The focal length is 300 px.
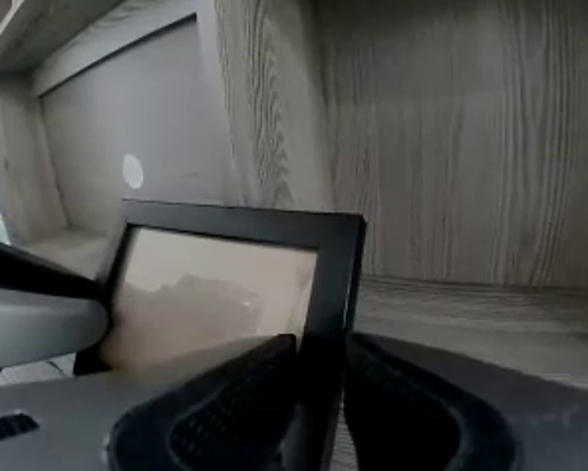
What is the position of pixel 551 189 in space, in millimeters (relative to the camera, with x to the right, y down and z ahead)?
(195, -29, 181)

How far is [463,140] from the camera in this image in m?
0.199

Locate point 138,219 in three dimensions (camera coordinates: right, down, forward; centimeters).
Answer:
(-8.1, -0.7, 14.9)

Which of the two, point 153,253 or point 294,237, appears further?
point 153,253

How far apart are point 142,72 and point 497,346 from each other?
1.500 ft

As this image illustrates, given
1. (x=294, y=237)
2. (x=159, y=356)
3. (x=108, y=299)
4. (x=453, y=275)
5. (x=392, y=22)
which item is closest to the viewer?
(x=294, y=237)

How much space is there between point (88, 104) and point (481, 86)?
1.742 ft

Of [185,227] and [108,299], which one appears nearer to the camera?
[185,227]

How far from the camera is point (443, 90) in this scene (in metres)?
0.191

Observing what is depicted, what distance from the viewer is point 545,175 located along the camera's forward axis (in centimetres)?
17.9

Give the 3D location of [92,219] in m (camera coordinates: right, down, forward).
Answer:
(-0.383, -0.020, 0.520)

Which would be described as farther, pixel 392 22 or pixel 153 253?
pixel 392 22

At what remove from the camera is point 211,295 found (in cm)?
13.2

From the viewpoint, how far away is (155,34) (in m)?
0.291

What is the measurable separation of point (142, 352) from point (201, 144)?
0.790 feet

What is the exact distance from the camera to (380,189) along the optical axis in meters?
0.247

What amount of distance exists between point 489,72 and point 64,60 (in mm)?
589

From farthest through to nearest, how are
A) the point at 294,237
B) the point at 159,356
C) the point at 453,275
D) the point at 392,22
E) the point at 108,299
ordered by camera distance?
the point at 453,275
the point at 392,22
the point at 108,299
the point at 159,356
the point at 294,237

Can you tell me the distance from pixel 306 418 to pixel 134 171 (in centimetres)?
40.7

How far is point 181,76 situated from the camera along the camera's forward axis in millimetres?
299

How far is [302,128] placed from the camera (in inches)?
8.07

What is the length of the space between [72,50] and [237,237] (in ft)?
1.594

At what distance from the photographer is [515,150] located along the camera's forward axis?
0.184 m
